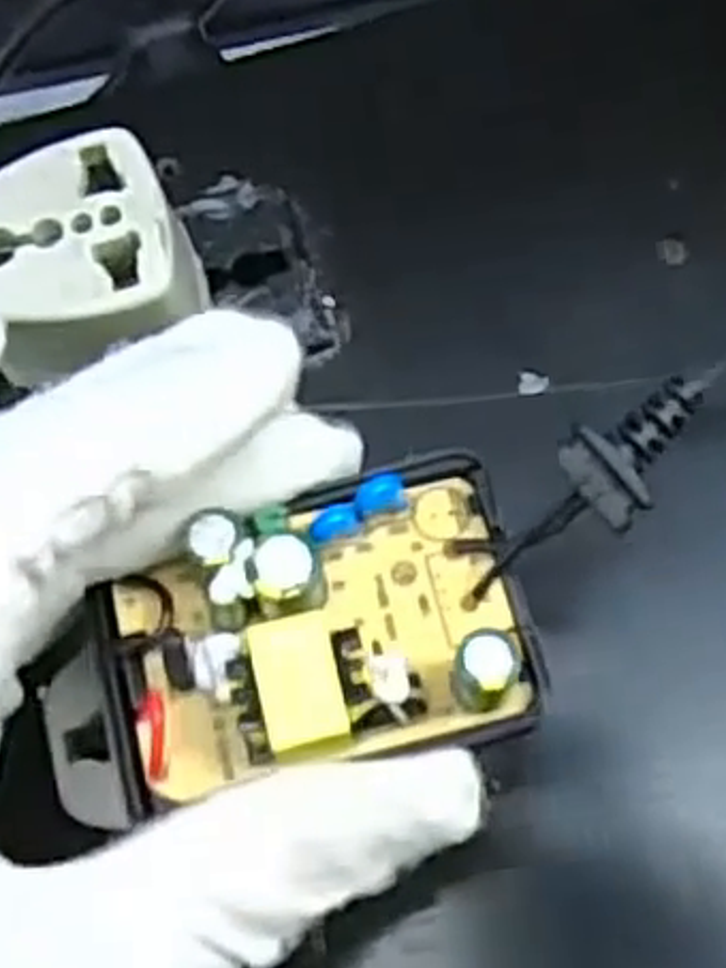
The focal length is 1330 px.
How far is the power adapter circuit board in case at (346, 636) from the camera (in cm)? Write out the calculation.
Opposite edges: (106, 688), (518, 585)
Actual size ≈ 5.6 cm
Size in the image = √((518 - 106)² + (688 - 585)²) = 425 px
Depth = focal length · actual size / size in the image = 1330 · 5.6 / 425 = 17.5 cm
